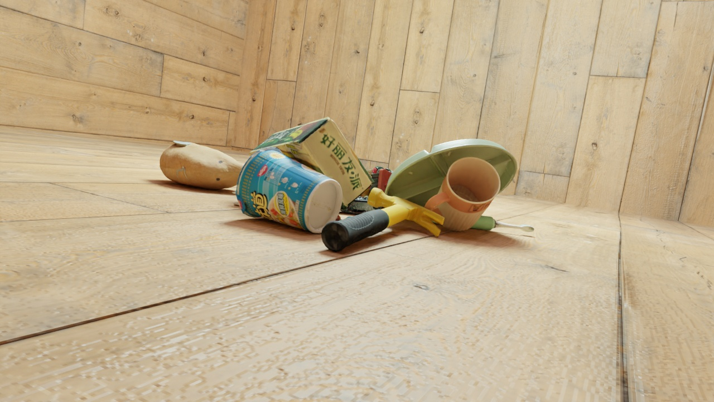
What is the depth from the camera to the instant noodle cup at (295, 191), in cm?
65.5
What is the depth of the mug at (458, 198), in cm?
81.7
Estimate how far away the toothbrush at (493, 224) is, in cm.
92.1
